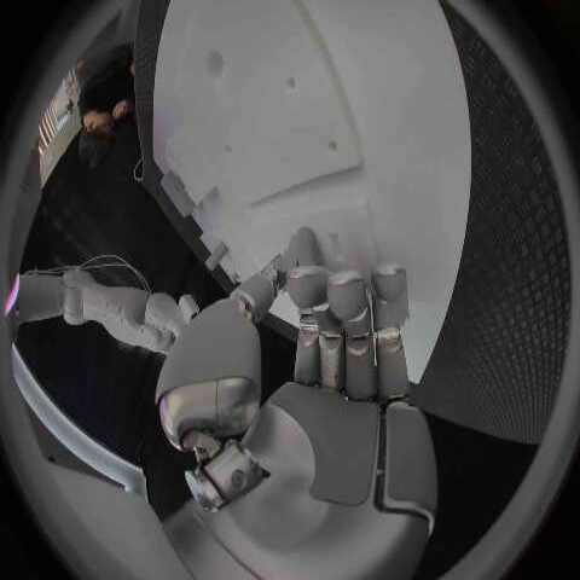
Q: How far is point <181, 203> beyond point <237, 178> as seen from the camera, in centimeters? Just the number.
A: 6.8
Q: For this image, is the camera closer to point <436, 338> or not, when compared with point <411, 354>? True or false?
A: true
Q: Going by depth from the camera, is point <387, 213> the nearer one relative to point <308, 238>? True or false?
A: true
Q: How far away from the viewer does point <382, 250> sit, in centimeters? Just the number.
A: 9.6
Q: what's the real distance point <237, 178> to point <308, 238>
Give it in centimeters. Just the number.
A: 7.4
